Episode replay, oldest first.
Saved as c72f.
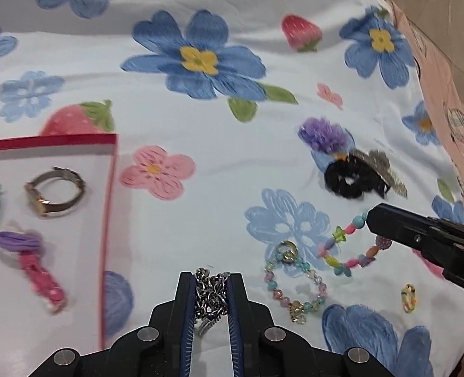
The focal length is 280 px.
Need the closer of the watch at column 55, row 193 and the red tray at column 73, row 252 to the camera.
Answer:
The red tray
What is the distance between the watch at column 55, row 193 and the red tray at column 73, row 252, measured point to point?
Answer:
77 millimetres
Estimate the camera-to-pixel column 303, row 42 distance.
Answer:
584 millimetres
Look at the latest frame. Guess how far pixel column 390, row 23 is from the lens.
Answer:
616 millimetres
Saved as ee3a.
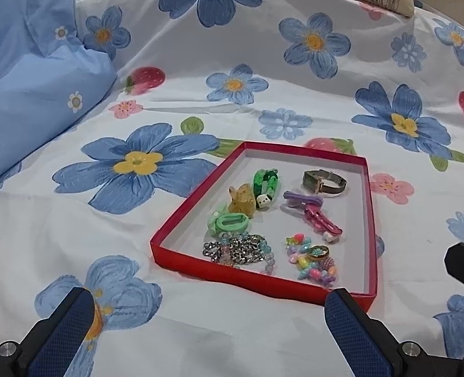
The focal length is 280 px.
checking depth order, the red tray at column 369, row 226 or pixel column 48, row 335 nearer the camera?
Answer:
Pixel column 48, row 335
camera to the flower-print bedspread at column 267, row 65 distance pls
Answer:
613 millimetres
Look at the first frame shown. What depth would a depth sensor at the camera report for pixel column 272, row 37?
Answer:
560 millimetres
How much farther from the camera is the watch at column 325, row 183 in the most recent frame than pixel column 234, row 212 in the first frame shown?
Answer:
113 millimetres
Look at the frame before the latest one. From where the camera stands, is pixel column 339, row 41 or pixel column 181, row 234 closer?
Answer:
Pixel column 181, row 234
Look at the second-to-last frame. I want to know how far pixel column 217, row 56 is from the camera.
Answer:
503 millimetres
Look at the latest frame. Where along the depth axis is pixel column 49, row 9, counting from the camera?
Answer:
542 millimetres
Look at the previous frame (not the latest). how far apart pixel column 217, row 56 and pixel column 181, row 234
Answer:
399 millimetres
